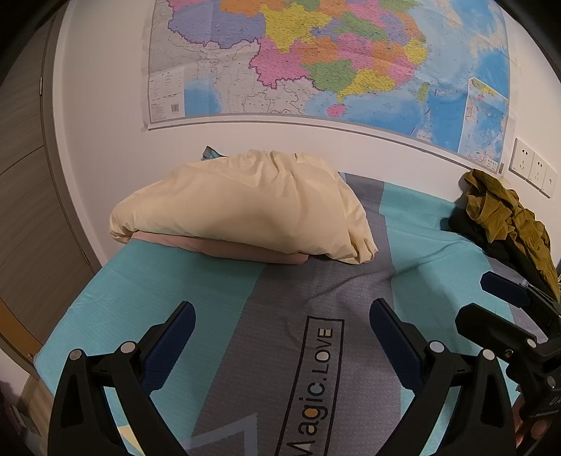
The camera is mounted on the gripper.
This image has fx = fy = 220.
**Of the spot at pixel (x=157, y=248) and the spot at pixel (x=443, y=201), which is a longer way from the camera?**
spot at pixel (x=443, y=201)

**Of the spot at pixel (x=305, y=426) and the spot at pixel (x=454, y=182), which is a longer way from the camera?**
spot at pixel (x=454, y=182)

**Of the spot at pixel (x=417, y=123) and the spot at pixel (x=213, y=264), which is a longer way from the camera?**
spot at pixel (x=417, y=123)

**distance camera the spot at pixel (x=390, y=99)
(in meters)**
0.309

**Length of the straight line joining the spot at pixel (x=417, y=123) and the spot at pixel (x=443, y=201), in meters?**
0.184

